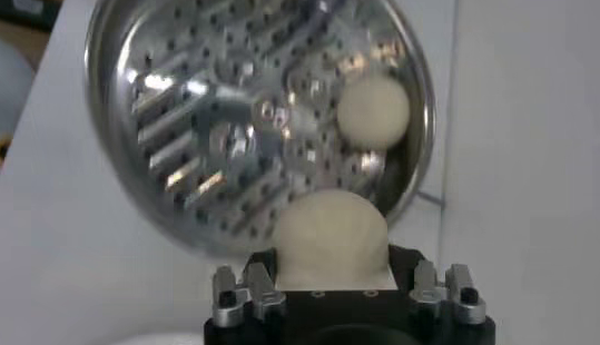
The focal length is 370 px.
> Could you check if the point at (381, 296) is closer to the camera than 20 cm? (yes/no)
Yes
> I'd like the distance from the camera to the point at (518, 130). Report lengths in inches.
20.0 in.
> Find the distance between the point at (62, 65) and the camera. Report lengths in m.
Maybe 0.457 m.
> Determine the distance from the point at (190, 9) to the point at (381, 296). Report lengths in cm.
Straight line: 32.4 cm.
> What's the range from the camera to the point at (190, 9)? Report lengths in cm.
35.8 cm or so.
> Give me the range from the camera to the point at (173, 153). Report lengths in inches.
I'd estimate 13.1 in.
